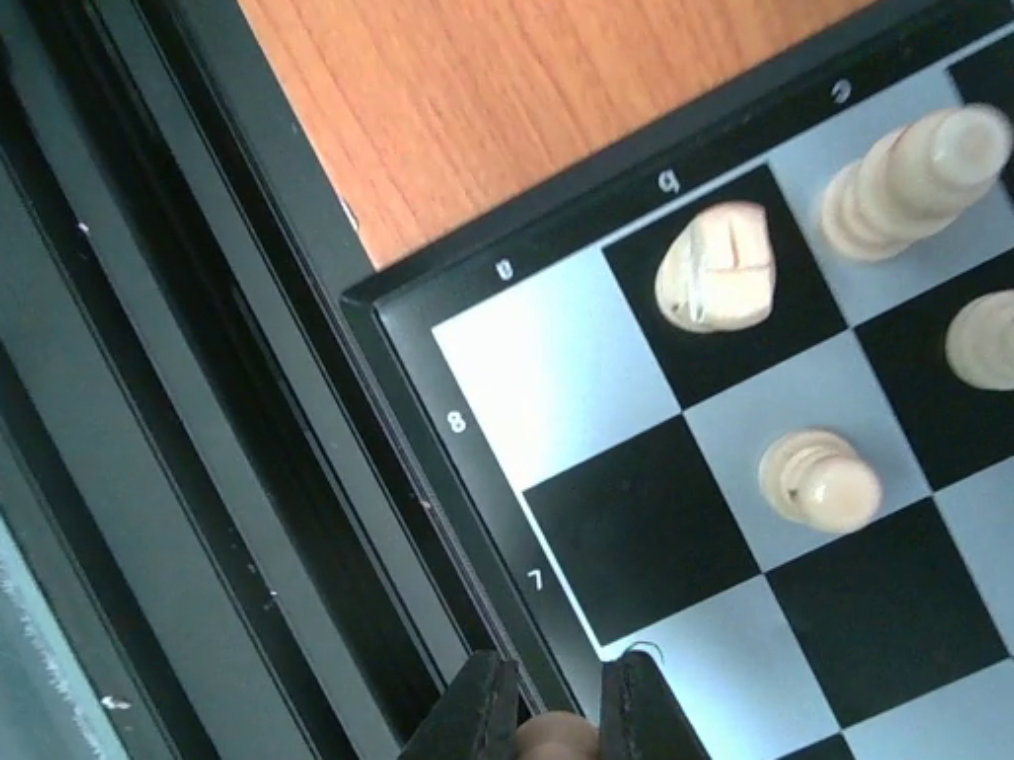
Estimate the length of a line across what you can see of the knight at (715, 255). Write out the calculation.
Physical size ≈ 1.6 cm
Edge pixels: (715, 206), (715, 332)
Size in pixels = 332 - 206 = 126 px
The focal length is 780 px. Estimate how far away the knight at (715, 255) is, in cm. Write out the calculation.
Depth = focal length · physical size / size in pixels = 780 · 1.6 / 126 = 9.9 cm
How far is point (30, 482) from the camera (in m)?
0.168
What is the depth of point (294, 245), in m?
0.179
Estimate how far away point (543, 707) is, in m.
0.141
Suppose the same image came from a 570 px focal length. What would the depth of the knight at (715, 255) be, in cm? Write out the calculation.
Depth = focal length · physical size / size in pixels = 570 · 1.6 / 126 = 7.2 cm
